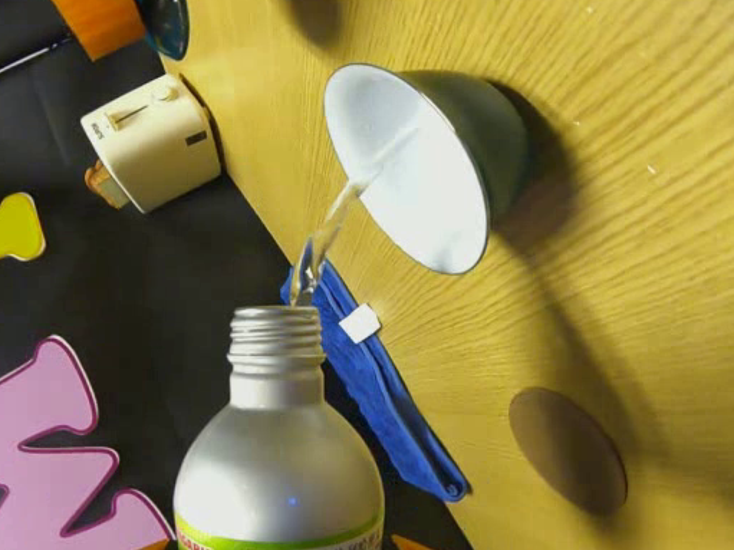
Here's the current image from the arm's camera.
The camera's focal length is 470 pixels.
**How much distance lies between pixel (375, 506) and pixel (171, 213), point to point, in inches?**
About 19.3 in

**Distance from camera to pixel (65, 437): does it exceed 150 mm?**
Yes

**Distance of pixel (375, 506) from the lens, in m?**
About 0.102 m

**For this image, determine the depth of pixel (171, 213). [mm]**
About 505 mm

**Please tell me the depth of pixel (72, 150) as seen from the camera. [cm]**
About 55.2 cm

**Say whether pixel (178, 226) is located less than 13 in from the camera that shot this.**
No

